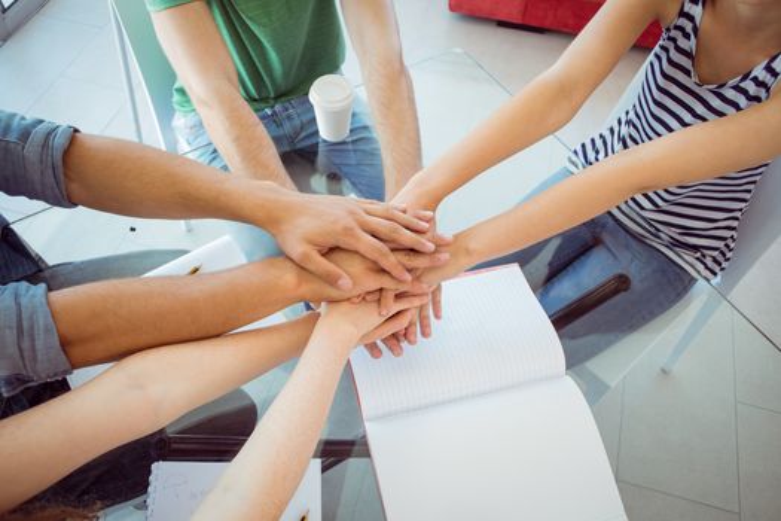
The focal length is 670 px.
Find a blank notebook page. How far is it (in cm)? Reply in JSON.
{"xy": [466, 349], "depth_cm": 74.6}
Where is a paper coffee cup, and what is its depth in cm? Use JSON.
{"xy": [332, 106], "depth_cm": 90.3}
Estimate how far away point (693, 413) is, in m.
0.907
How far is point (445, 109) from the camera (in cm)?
107.0
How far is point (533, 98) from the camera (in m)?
0.862
